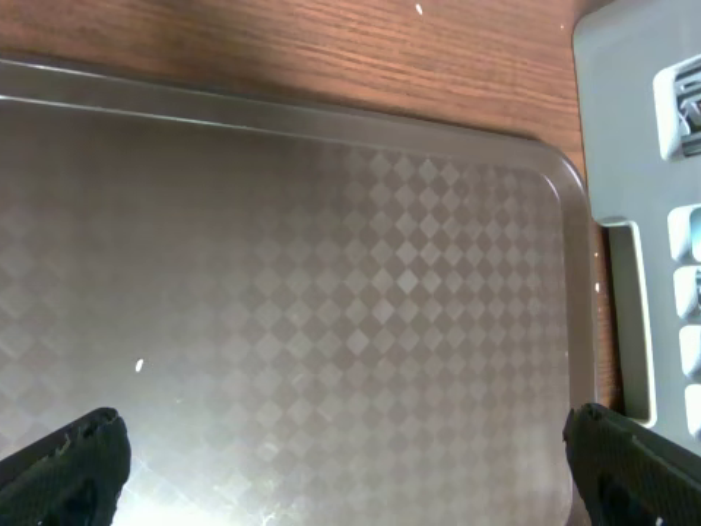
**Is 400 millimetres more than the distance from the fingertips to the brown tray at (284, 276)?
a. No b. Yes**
b

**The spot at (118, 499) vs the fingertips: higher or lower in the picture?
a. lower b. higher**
a

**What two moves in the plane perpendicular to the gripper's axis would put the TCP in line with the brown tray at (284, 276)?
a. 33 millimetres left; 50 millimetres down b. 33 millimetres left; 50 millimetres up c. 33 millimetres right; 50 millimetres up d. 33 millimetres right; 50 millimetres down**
a

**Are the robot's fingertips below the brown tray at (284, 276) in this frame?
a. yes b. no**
a

